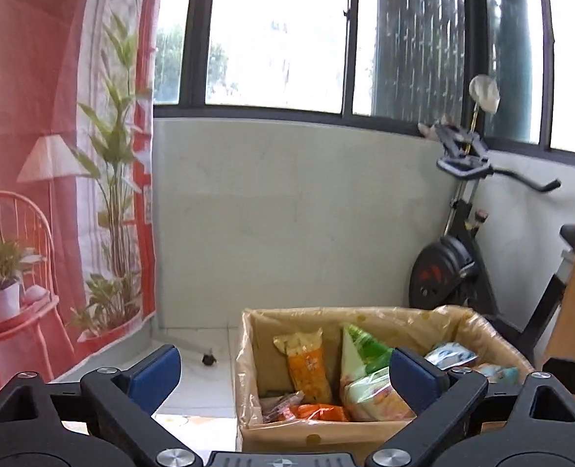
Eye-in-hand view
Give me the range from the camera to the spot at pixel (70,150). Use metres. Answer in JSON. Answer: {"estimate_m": 0.911}
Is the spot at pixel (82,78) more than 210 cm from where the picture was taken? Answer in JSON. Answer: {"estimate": false}
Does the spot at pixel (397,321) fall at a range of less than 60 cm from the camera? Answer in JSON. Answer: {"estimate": true}
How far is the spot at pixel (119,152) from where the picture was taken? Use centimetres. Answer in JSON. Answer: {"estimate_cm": 111.9}
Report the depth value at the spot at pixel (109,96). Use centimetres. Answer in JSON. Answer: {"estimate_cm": 101.7}
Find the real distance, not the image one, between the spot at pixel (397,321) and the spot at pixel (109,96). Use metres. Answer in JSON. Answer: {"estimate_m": 1.074}
